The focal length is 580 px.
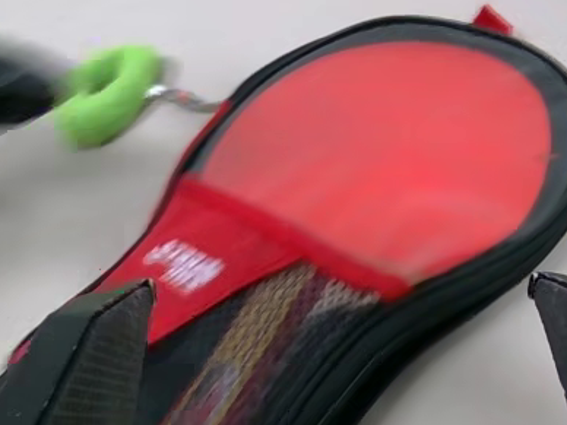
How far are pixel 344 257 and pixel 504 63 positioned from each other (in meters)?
0.13

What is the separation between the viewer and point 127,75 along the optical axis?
1.098ft

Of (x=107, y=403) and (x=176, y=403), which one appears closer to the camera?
(x=107, y=403)

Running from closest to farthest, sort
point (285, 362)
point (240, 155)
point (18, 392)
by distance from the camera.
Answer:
point (18, 392) < point (285, 362) < point (240, 155)

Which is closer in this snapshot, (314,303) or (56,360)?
(56,360)

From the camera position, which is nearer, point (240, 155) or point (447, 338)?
point (447, 338)

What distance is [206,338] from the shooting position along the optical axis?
21.0 centimetres

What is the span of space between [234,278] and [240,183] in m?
0.05

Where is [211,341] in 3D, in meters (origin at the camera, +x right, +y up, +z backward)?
(-0.026, -0.047, -0.209)

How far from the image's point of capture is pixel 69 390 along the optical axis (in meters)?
0.07

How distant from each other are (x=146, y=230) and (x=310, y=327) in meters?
0.09

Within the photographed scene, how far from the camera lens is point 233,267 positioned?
22.3cm

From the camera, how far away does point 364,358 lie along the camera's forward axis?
0.20 m

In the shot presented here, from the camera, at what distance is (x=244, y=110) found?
11.47 inches

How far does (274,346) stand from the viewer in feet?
0.66

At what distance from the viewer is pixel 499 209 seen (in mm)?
216

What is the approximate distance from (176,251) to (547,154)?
0.15m

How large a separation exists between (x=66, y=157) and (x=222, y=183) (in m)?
0.11

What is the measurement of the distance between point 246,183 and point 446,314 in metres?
0.10

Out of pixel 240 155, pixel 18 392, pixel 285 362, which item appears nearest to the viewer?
pixel 18 392

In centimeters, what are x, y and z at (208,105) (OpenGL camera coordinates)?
(-4.1, 5.8, -32.2)

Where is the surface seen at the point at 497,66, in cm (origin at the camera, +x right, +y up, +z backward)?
(9.9, 6.7, -27.1)

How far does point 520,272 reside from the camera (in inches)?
8.19
